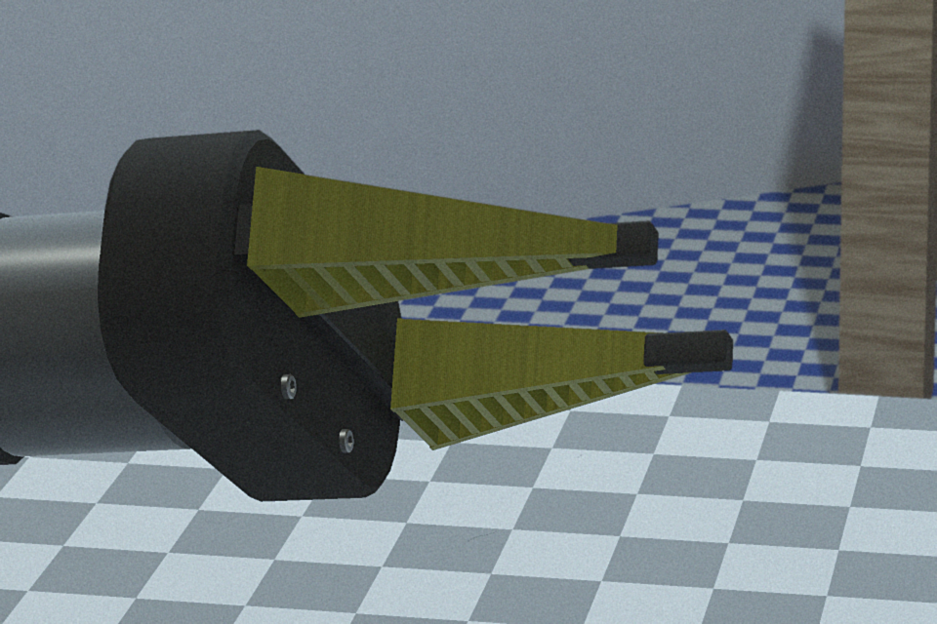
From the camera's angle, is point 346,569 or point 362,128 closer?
point 346,569

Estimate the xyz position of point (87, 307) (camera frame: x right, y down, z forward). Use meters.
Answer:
(-0.077, -0.001, 0.694)

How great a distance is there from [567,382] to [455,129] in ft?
9.70

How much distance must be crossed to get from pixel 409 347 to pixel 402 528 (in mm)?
256

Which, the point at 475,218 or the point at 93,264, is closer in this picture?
the point at 475,218

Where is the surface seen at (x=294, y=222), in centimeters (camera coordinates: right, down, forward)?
(-3.3, -1.7, 65.4)

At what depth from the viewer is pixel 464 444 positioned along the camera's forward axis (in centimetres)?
103.8

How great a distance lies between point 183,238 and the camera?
2.169 feet

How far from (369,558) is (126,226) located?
308mm

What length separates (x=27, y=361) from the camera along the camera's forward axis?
699 mm

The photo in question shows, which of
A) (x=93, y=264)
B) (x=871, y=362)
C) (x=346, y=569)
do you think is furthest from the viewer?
(x=871, y=362)

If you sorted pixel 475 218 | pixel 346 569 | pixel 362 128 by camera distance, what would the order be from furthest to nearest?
1. pixel 362 128
2. pixel 346 569
3. pixel 475 218

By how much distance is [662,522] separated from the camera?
979 millimetres

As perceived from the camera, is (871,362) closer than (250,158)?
No

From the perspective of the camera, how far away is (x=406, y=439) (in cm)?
104.2

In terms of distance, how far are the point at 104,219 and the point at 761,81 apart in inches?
123.73

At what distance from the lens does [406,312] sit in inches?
137.06

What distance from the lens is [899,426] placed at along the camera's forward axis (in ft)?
3.42

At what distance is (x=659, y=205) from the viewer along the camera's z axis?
378.2 cm

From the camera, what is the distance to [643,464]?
1.02 m

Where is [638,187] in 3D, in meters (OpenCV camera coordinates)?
(0.188, -0.137, 3.766)

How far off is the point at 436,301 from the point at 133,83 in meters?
0.39
